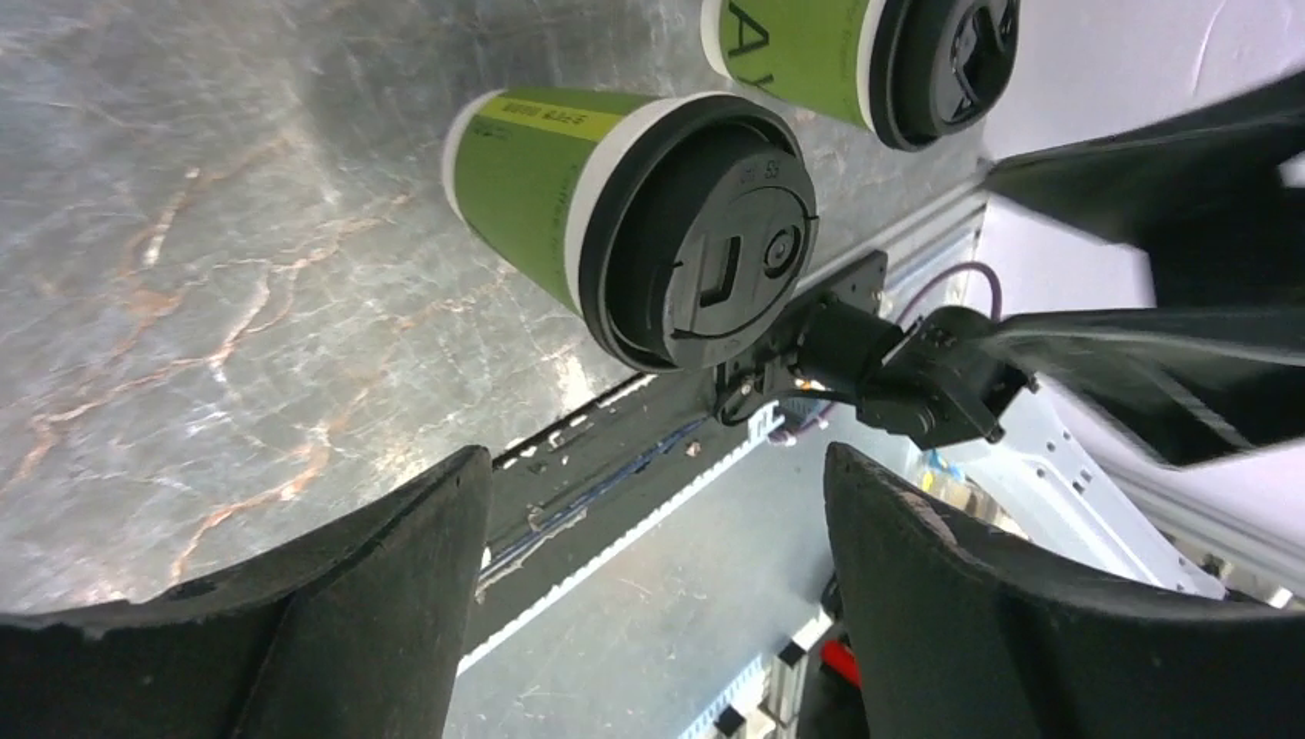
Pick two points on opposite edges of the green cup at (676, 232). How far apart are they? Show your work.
Actual size ~ 12.2 cm
Edges: (469, 226), (812, 236)
Size in pixels = sqrt((812 - 469)**2 + (236 - 226)**2) = 343 px
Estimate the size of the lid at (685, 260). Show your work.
Actual size ~ 8.5 cm
Edges: (625, 359), (775, 115)
Size in pixels = sqrt((775 - 625)**2 + (359 - 115)**2) = 286 px
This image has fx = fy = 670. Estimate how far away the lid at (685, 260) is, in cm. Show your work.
Depth = focal length * actual size / size in pixels = 670 * 8.5 / 286 = 19.9 cm
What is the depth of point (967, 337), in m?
0.418
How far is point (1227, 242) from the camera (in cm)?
22.4
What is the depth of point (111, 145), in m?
0.186
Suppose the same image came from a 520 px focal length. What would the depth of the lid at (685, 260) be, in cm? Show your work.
Depth = focal length * actual size / size in pixels = 520 * 8.5 / 286 = 15.5 cm
